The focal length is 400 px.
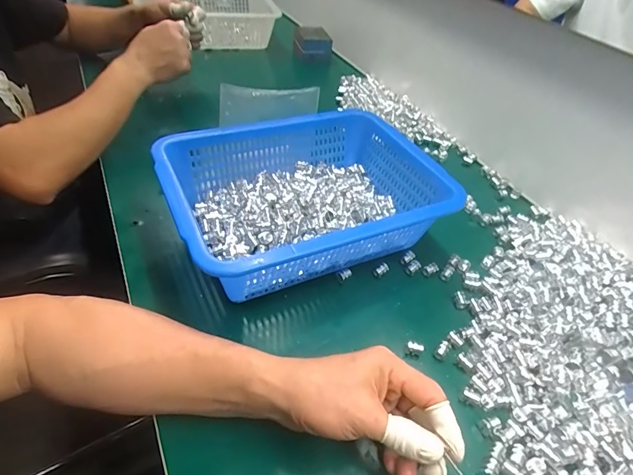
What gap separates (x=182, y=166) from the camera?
0.474 metres

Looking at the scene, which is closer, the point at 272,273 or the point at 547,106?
the point at 272,273

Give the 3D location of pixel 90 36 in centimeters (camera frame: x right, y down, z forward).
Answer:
(-39.0, -34.7, 68.9)

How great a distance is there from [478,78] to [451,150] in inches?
15.67

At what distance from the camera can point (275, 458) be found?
0.311 meters

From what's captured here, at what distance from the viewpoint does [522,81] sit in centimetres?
92.2

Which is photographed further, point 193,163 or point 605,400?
point 193,163

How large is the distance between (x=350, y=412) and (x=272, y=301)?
0.175m

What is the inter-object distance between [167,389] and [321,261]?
18.3cm

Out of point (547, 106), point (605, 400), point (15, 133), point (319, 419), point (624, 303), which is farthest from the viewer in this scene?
point (547, 106)

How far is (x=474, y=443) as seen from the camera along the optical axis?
347 millimetres

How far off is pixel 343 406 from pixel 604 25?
123.6 centimetres

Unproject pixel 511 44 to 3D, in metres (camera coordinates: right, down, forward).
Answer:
(0.433, -0.429, 0.886)

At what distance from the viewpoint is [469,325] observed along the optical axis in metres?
0.420

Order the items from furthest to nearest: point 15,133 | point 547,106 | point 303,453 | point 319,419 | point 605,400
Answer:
point 547,106 > point 15,133 > point 605,400 > point 303,453 > point 319,419

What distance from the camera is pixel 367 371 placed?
11.70 inches

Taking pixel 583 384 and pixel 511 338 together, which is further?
pixel 511 338

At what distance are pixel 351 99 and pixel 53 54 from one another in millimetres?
541

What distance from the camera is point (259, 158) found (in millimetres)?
526

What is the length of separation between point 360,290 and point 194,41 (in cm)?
54.0

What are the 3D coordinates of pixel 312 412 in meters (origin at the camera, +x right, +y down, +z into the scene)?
(-0.003, 0.124, 0.281)

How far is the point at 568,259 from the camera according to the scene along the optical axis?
47.4 cm

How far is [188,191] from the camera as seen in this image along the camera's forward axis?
496mm
